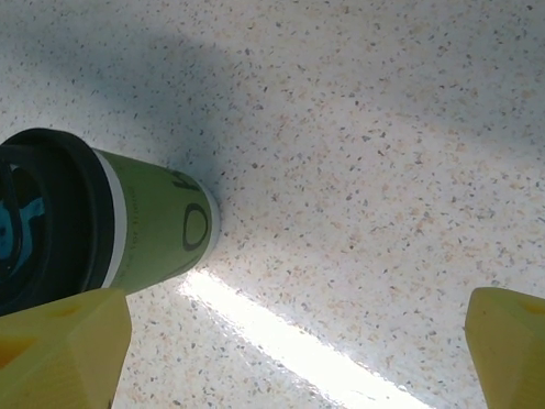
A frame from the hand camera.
Q: How far ahead of the fingertips is the black lid near column 21, row 246, measured along the gripper's pointing direction? Use inches. Tell me briefly.
A: About 2.5 in along the axis.
Q: Give the lateral move that would center the gripper on the black lid near column 21, row 246. Use inches. Tell me briefly.
A: Should be 4.2 in to the left.
